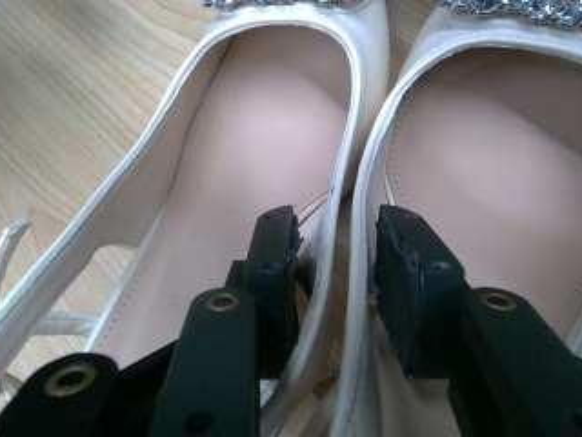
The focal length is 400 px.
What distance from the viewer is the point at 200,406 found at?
5.1cm

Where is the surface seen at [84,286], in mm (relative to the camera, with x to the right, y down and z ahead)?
(-91, 30, 178)

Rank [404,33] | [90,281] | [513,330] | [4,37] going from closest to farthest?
[513,330], [404,33], [90,281], [4,37]

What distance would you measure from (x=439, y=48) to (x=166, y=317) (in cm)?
12.9

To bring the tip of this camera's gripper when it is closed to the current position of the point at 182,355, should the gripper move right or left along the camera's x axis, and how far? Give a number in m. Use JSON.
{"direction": "left", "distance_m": 0.029}

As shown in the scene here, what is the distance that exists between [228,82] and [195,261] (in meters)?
0.075

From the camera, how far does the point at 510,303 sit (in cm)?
6.9

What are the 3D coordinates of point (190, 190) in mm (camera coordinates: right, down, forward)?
(-42, -12, 165)

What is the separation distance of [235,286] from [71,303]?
12.9 cm

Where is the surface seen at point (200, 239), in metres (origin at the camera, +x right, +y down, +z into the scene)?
(-0.036, 0.008, 0.160)

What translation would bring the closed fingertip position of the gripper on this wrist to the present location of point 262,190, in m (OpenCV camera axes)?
(-0.024, -0.017, 0.042)

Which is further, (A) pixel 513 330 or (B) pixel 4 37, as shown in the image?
(B) pixel 4 37

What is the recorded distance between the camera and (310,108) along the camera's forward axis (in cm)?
15.2

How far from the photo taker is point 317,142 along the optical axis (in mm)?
148

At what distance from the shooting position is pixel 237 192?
159 millimetres

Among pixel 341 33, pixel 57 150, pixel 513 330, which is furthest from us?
pixel 57 150

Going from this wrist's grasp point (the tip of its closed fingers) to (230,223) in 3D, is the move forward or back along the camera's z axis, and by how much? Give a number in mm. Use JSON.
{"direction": "forward", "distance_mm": 45}

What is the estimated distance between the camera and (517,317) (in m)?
0.065

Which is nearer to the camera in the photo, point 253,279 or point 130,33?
point 253,279

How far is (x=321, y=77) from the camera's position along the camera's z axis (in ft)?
0.495

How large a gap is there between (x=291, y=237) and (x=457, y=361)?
0.043 meters

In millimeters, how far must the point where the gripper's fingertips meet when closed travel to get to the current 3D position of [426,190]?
40

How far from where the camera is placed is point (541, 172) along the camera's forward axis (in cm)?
11.4

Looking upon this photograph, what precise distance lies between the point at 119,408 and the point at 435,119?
123mm

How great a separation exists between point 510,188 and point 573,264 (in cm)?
2.7

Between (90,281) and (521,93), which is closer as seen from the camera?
(521,93)

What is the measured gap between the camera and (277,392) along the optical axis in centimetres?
7.9
